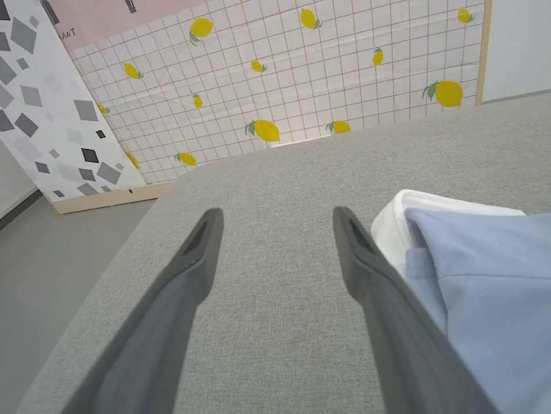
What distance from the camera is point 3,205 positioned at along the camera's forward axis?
4.674ft

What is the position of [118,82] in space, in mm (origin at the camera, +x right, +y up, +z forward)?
(-532, 422, 905)

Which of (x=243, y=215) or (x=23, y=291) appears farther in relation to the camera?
(x=23, y=291)

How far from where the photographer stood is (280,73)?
2.812 ft

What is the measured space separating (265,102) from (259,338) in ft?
2.726

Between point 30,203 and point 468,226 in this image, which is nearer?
point 468,226

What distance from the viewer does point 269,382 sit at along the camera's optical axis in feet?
0.634

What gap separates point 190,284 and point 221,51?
912 millimetres

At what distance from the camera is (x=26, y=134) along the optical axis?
1.054 metres

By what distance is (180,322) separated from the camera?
7.0 cm

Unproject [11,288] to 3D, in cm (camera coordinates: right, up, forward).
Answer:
(-99.8, -31.0, 99.5)

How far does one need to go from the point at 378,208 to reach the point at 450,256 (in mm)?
104

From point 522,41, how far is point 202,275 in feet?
4.289

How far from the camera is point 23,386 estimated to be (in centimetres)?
66.3

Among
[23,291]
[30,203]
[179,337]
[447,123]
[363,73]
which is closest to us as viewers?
[179,337]

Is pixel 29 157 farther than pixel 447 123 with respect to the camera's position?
Yes

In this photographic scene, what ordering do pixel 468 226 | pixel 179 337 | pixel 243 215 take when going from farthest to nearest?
pixel 243 215, pixel 468 226, pixel 179 337

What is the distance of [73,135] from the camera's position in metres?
1.046

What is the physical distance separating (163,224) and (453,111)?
1.504 feet

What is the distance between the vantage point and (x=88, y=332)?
0.902 ft

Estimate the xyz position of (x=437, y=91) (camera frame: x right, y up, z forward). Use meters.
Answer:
(0.501, 0.357, 0.856)

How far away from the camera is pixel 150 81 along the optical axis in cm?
89.7

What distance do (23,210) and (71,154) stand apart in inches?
31.54
